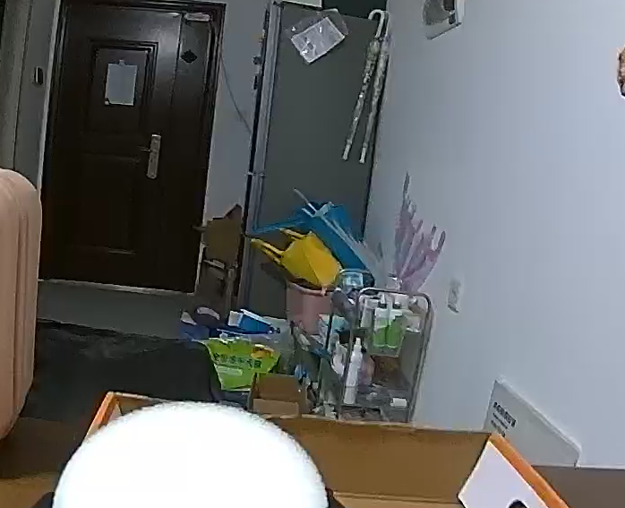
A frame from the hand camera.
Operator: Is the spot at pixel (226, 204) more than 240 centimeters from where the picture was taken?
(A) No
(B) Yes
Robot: B
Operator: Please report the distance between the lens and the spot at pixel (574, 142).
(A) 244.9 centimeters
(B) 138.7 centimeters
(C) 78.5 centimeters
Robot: B
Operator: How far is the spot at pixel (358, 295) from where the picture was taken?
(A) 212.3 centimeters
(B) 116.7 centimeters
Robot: A
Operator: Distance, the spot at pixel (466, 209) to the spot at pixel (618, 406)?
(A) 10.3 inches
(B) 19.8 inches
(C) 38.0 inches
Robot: C
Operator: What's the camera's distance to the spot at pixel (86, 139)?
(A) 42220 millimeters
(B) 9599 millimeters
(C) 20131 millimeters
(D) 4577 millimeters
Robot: D
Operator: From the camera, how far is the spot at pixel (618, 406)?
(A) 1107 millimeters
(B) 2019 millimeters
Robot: A
